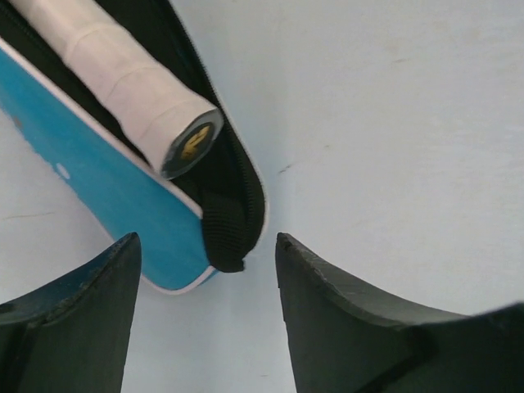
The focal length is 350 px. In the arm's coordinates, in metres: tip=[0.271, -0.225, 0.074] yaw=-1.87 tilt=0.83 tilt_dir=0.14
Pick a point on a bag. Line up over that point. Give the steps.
Bag: pixel (194, 214)
Where the gripper would land: (208, 239)
Error right in the image ≈ -0.005 m
Error up in the image ≈ 0.011 m
Image right, in the arm's axes = (cos(yaw), sin(yaw)) = (cos(-1.87), sin(-1.87)) = (-0.295, -0.956)
Image up, in the arm's axes = (-sin(yaw), cos(yaw)) = (0.956, -0.295)
Move = error right × image right + error up × image up = -0.005 × (-0.295, -0.956) + 0.011 × (0.956, -0.295) = (0.012, 0.002) m
New position = tip + move = (0.271, -0.225) + (0.012, 0.002) = (0.283, -0.223) m
Length of the move = √(0.012² + 0.002²) = 0.012 m
Lined up to begin with (within 0.02 m)? 0.012 < 0.02, so yes
